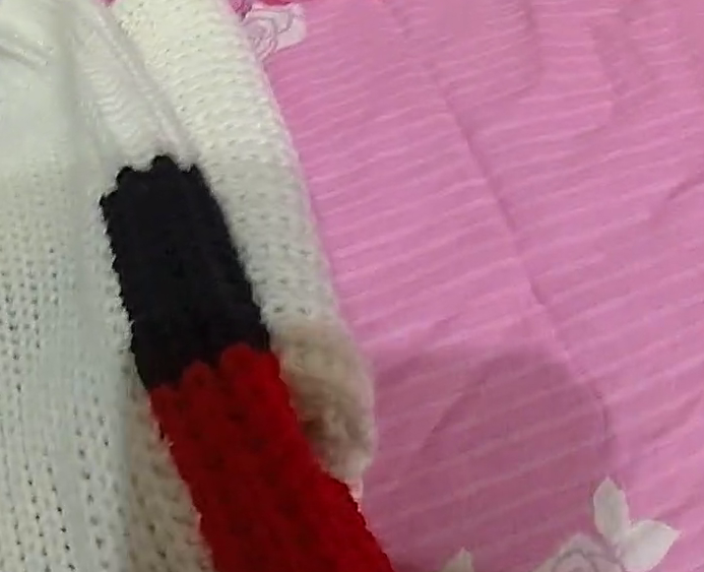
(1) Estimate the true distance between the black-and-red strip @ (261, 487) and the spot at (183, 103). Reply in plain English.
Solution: About 114 mm.
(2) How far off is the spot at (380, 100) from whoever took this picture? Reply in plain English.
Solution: The camera is 178 mm from the spot at (380, 100).
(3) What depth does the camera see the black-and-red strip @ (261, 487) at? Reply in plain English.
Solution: That's 104 mm.
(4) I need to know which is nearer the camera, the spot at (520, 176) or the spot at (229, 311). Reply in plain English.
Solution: The spot at (229, 311) is the nearer one.
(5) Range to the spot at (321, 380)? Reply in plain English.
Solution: That's 123 mm.
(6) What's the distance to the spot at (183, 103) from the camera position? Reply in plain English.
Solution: About 170 mm.
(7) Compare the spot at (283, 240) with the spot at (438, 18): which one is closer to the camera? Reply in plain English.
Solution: Should be the spot at (283, 240).
